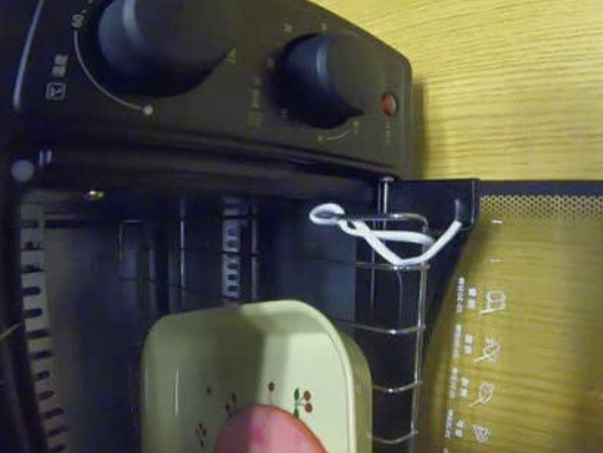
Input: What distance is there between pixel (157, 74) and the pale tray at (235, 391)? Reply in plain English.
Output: roughly 5.9 inches
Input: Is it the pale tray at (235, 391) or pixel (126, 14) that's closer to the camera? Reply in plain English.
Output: Pixel (126, 14) is nearer the lens.
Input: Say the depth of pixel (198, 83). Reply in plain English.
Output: Roughly 5.0 inches.
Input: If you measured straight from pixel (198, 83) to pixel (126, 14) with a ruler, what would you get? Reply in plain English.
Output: Roughly 1.3 inches in a straight line.
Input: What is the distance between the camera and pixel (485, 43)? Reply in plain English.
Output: Estimated at 8.3 inches.
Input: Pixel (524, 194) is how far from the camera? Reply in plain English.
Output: Estimated at 7.4 inches.
